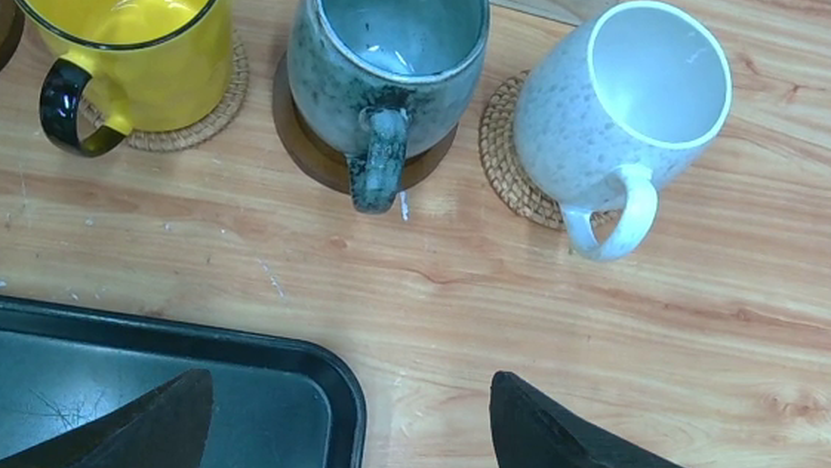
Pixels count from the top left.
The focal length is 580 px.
Question: How far should the jaws open to grab the white cup @ (625,101) in cm?
Answer: 9 cm

Question: Depth of the white cup @ (625,101) from the viewer in cm?
Answer: 33 cm

Question: Camera-wise, the black tray @ (3,373) or the tan woven coaster @ (511,182), which is closer?
Answer: The black tray

Question: Compute the depth of the yellow cup @ (138,30) in camera coordinates. (Unit: cm)
Answer: 30 cm

